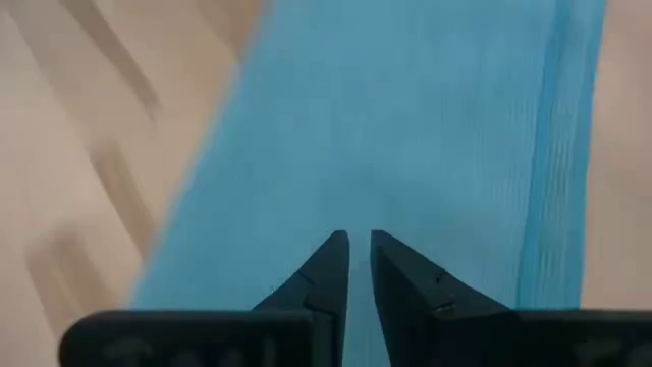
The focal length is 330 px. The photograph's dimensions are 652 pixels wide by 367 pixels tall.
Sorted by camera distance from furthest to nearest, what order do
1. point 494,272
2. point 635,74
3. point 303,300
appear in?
point 635,74 → point 494,272 → point 303,300

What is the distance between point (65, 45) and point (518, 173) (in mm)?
244

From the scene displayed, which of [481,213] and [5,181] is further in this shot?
[5,181]

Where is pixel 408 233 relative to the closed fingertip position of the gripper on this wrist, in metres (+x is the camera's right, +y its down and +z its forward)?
(0.021, 0.000, 0.021)

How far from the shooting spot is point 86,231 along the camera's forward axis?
0.146 metres

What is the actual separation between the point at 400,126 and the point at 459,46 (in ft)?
0.171

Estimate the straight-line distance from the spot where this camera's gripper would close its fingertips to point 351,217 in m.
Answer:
0.026

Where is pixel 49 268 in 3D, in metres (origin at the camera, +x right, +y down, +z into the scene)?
(-0.120, 0.036, 0.142)

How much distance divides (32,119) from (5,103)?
22 millimetres

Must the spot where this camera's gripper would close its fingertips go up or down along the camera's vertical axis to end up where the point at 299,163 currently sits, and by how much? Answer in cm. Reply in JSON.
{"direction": "up", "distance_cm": 2.8}

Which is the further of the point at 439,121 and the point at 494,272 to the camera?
the point at 439,121

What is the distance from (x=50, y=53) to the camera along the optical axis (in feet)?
0.610

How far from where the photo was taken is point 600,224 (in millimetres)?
123

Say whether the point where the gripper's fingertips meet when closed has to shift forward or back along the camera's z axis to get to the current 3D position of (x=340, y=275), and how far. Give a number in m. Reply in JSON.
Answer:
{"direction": "back", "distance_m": 0.036}

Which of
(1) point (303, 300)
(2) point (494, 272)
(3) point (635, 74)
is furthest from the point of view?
(3) point (635, 74)

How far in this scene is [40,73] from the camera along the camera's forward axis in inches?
7.15

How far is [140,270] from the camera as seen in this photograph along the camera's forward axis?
137 millimetres

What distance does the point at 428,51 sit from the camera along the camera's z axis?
0.158m

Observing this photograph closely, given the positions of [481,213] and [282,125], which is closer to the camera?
[481,213]

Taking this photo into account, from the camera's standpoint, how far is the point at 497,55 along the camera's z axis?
0.153 m

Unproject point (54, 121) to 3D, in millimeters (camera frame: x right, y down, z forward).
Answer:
(-141, -33, 169)

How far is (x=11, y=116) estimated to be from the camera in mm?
173

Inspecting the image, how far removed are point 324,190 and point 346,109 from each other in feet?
0.131

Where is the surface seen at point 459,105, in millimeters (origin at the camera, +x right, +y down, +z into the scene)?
(59, -35, 146)

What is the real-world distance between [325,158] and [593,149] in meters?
0.109

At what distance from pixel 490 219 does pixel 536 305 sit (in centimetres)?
3.3

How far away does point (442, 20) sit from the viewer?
163mm
